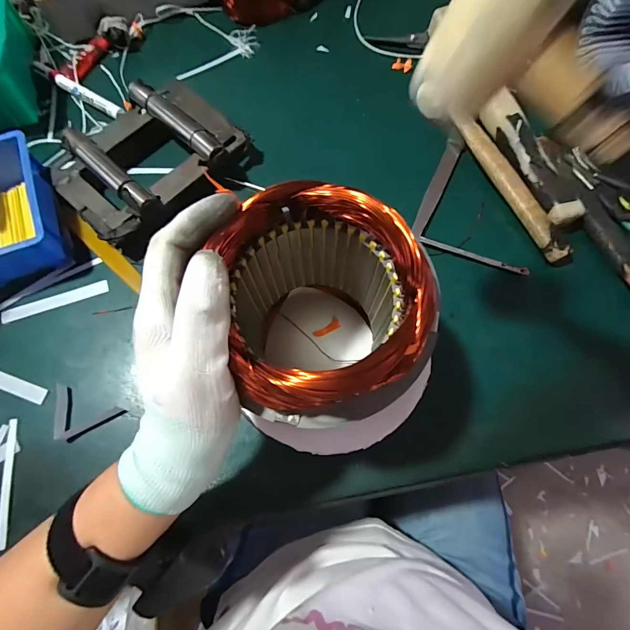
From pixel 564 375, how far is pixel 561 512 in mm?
973

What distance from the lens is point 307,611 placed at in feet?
0.853

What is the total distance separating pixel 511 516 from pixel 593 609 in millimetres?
302

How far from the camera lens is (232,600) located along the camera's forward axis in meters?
0.387

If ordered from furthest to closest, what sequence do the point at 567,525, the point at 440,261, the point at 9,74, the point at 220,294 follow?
the point at 567,525 → the point at 9,74 → the point at 440,261 → the point at 220,294

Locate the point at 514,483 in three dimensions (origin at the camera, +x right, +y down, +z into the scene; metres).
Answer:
(0.587, 0.496, 1.036)

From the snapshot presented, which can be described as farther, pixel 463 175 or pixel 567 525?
pixel 567 525

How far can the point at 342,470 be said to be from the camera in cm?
32.7

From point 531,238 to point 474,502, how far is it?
1.206ft

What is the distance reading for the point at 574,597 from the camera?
951mm

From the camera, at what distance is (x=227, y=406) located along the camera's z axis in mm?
189

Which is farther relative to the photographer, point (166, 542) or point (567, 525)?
point (567, 525)

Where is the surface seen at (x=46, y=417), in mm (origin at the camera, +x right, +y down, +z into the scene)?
(-264, 100, 354)

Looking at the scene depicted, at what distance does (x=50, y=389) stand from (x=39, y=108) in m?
0.380

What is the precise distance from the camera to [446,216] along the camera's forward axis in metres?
0.421

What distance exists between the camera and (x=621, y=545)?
1007 millimetres

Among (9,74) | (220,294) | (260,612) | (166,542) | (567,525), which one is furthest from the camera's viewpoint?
(567,525)

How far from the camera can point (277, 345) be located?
0.364 m

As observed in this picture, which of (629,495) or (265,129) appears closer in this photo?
(265,129)

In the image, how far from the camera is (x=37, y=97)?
49.2cm

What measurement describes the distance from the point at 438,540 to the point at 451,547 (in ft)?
0.059

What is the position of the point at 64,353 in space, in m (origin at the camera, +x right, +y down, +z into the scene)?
(-0.261, 0.040, 0.377)

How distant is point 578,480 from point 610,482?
97 mm
